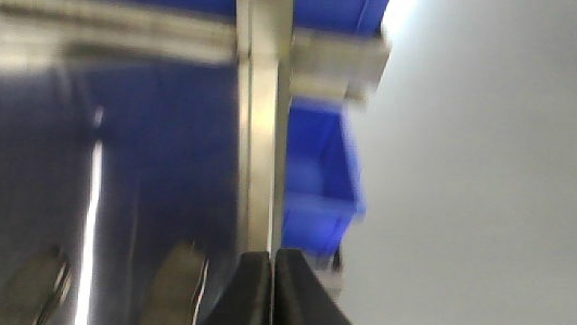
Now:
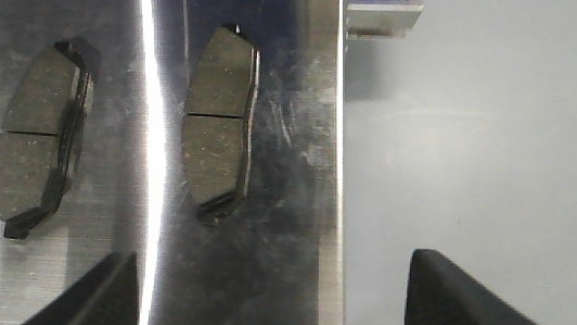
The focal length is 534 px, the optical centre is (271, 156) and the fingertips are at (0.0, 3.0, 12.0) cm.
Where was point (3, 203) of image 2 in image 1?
out of view
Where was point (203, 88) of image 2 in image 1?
[162, 282]
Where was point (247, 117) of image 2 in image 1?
[195, 305]
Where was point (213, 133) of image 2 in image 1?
[167, 313]
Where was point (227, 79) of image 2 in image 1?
[182, 277]
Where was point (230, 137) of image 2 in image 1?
[180, 317]
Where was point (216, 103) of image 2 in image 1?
[171, 292]
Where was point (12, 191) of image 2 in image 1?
out of view
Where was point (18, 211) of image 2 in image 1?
out of view
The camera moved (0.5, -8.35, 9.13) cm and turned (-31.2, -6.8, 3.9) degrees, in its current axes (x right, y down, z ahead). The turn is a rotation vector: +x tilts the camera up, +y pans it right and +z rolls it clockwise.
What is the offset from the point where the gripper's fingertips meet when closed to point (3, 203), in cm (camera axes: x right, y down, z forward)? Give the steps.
Match in image 1: out of view, so can't triangulate
Estimated depth ≈ 27.9 cm
Right of the camera ≈ -13.8 cm
Down from the camera ≈ 2.4 cm
Offset = (right, down, depth) − fingertips = (-13.8, 2.4, 27.9) − (0.0, 3.0, 12.0) = (-13.8, -0.6, 15.9) cm
Between the fingers? no
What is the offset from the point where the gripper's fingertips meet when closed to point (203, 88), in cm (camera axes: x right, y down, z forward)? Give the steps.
Match in image 1: (162, 282)
Lens distortion: small
With the camera's turn undone = (162, 282) rotated by (31.2, 6.8, -3.9) degrees = (225, -11)
Parallax in y = -11 − 88 = -99 px
Pixels from centre = -11 − 156 = -167 px
Depth = (focal length × move down − pixels from centre × move ahead) ÷ parallax = (534 × (-8.35) − (-167) × 9.13) ÷ (-99) = (-4458.9 − (-1524.71)) ÷ (-99) = -2934.19 ÷ (-99) = 29.6 cm
Right of the camera = (x − centre x) × depth ÷ focal length = (203 − 271) × 29.6 ÷ 534 = -3.8 cm
Down from the camera = (y − centre y) × depth ÷ focal length = (88 − 156) × 29.6 ÷ 534 = -3.8 cm
Offset = (right, down, depth) − fingertips = (-3.8, -3.8, 29.6) − (0.0, 3.0, 12.0) = (-3.8, -6.8, 17.6) cm
Between the fingers? no
